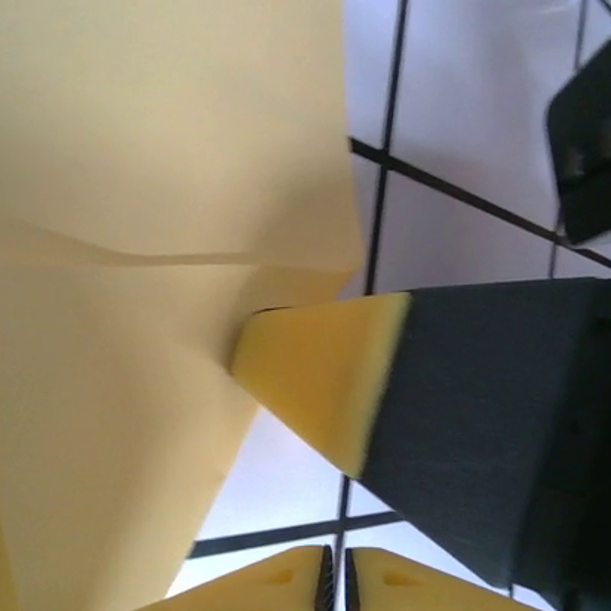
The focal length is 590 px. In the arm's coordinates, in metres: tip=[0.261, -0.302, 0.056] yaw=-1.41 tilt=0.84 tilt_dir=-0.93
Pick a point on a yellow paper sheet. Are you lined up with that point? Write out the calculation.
Yellow paper sheet: pixel (107, 178)
Going straight down, the gripper lands at: (185, 500)
Error right in the picture ≈ -0.015 m
Error up in the picture ≈ 0.066 m
Picture right, in the arm's axes = (cos(yaw), sin(yaw)) = (cos(-1.41), sin(-1.41)) = (0.160, -0.987)
Picture up, in the arm's axes = (-sin(yaw), cos(yaw)) = (0.987, 0.160)
Move = error right · picture right + error up · picture up = -0.015 · (0.160, -0.987) + 0.066 · (0.987, 0.160) = (0.063, 0.025) m
Goal = tip + move = (0.261, -0.302) + (0.063, 0.025) = (0.324, -0.277) m
Length of the move = √(0.063² + 0.025²) = 0.068 m
Lined up (within 0.02 m)? 0.068 ≥ 0.02, so no
